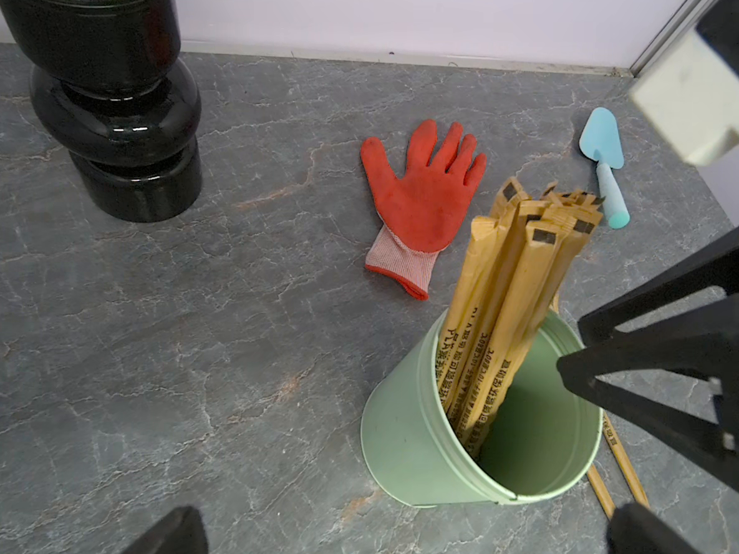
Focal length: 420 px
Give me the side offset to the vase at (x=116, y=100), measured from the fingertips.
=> About 181 mm to the left.
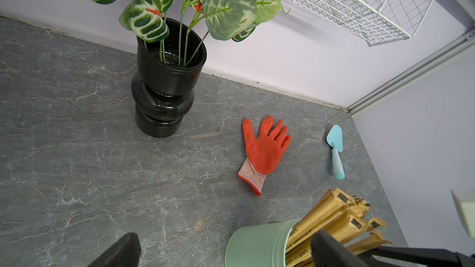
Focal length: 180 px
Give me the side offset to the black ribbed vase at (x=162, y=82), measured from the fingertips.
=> About 81 mm to the left.
